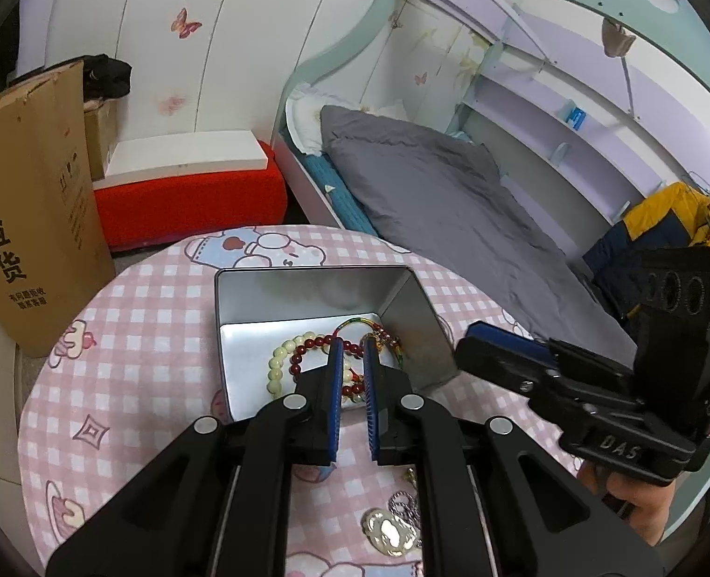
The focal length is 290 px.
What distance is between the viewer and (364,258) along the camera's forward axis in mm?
305

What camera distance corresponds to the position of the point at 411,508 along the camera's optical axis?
0.160 metres

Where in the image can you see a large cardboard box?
(29, 219)

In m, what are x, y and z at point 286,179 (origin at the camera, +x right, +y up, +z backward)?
(-0.287, 0.453, -1.130)

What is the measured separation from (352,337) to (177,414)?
0.149 m

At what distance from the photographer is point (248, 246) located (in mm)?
258

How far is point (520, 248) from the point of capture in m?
0.935

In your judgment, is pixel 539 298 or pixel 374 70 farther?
pixel 374 70

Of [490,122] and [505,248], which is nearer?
[505,248]

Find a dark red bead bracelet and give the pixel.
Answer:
(311,344)

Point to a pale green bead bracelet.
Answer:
[278,360]

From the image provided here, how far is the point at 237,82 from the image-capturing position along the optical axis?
88.9 centimetres

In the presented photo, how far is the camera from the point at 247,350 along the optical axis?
0.199 m

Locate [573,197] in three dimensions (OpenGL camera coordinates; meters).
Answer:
(1.137, 0.453, -1.129)

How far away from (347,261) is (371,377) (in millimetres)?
210

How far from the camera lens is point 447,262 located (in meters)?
0.744

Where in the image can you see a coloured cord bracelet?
[384,334]

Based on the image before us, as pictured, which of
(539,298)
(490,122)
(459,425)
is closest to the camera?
(459,425)

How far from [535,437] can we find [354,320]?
231mm

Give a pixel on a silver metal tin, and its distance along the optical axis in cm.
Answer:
(238, 284), 17.1 cm

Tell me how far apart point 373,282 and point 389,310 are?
0.118 ft

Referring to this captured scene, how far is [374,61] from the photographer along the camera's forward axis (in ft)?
3.494

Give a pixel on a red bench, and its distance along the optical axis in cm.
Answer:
(187, 191), 83.9 cm
